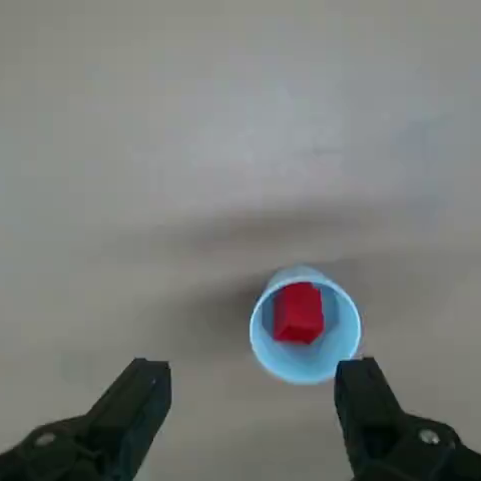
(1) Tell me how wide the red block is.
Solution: 3.9 centimeters.
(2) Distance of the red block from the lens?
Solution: 29.2 centimeters.
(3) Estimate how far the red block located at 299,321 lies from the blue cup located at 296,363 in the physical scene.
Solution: 3.4 centimeters.
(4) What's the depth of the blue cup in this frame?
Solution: 29.8 centimeters.
